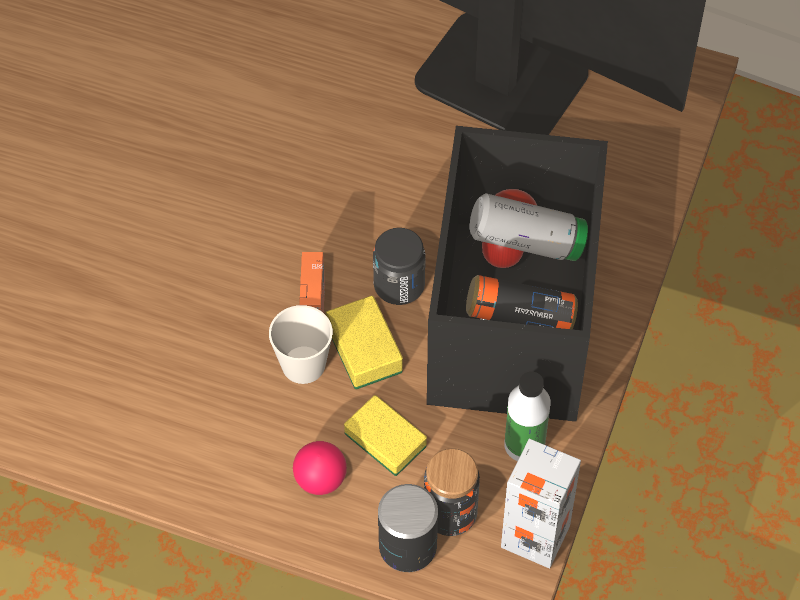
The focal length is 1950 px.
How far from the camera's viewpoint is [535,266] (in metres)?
2.70

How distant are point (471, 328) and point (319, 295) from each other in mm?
272

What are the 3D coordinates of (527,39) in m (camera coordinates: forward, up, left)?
(2.757, 0.369, -0.181)

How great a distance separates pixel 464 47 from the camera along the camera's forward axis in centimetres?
289.0

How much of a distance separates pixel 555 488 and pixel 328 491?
326 millimetres

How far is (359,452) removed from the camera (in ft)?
8.37

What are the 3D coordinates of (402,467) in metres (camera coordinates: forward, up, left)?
(2.529, -0.218, -0.003)

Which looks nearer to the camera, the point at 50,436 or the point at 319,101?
the point at 50,436

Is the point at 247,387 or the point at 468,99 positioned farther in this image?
the point at 468,99

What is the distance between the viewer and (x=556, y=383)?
8.180ft

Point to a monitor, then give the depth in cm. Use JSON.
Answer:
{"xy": [546, 79], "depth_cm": 285.8}

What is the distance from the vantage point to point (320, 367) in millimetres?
2578

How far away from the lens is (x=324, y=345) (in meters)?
2.60

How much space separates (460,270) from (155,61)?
580 millimetres

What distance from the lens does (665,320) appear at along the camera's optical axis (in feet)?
11.16

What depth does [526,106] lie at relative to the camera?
2.83 metres

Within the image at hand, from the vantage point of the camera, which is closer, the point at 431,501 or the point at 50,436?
the point at 431,501

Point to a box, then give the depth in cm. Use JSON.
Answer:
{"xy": [539, 503], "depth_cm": 232.5}

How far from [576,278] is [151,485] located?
648mm
